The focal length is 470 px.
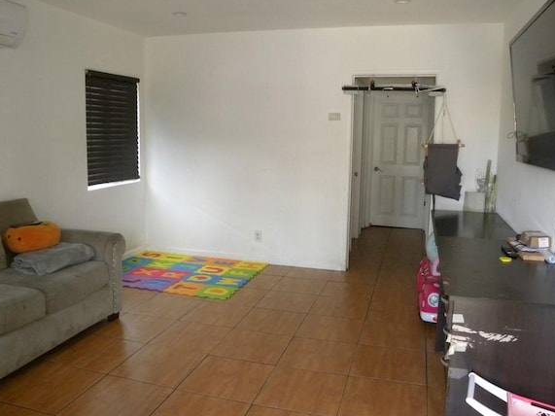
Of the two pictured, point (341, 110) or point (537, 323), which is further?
point (341, 110)

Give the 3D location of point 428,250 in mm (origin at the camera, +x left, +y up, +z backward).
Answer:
(-1260, -353, -3968)

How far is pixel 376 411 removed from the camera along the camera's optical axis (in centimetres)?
248

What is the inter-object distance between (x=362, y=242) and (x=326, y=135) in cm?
197

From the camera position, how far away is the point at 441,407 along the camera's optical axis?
252cm

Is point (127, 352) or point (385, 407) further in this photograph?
point (127, 352)

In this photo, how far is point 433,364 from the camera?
2.99 m

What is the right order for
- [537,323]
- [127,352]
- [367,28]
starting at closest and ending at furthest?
1. [537,323]
2. [127,352]
3. [367,28]

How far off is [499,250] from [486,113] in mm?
2082

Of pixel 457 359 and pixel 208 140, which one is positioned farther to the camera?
pixel 208 140

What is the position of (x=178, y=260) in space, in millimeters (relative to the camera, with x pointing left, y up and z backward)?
(1088, -570, -5230)

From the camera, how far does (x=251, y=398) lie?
259 centimetres

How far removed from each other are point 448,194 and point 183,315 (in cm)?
258

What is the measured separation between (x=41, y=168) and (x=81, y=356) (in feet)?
5.57

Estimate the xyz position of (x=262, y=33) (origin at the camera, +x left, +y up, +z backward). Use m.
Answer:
(0.15, 1.78, -4.81)

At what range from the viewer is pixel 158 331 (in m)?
3.42

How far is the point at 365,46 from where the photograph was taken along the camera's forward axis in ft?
14.9

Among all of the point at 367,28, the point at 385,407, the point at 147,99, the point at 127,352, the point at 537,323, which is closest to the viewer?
the point at 537,323

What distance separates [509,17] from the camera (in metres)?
3.89

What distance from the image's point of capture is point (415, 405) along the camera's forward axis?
99.6 inches

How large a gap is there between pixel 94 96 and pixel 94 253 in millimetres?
1811

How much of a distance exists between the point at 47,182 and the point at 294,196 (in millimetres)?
2346

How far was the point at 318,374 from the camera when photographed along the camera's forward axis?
2850mm
